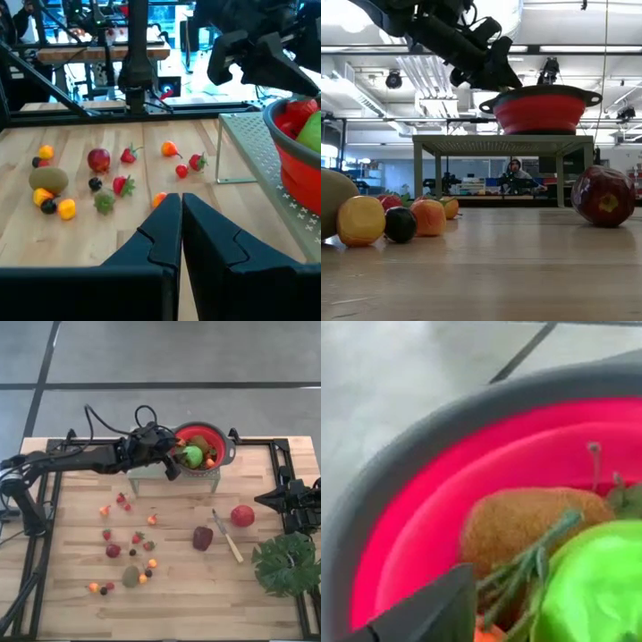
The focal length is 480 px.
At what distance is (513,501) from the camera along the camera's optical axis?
0.203m

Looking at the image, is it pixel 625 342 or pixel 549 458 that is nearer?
pixel 549 458

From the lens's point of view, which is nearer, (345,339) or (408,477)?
(408,477)

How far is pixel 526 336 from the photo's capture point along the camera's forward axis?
277.8 cm

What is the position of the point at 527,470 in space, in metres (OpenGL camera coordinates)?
(0.023, 0.005, -0.234)

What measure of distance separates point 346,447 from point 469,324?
124.8 cm

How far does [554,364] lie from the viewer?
249.0cm

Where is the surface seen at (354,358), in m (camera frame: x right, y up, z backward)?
(-0.755, 0.738, -3.002)

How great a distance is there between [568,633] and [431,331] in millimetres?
3113

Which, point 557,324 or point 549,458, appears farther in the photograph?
point 557,324

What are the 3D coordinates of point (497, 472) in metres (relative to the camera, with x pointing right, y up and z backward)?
(0.008, 0.005, -0.231)

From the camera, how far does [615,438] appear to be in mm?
229

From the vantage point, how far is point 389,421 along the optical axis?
7.752 ft

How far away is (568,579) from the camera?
14.3 cm

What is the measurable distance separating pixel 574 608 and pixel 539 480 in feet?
0.347

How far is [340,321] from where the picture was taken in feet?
11.517

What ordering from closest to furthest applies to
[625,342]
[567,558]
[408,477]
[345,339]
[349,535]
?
[567,558] → [349,535] → [408,477] → [625,342] → [345,339]

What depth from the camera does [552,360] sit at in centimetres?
253.1

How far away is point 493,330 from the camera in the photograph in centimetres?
292.3

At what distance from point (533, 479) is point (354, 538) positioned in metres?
0.090

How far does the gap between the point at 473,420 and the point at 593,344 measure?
253.0cm

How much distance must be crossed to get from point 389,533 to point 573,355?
2.473 meters

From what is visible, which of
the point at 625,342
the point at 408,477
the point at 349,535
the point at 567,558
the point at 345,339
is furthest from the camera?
the point at 345,339
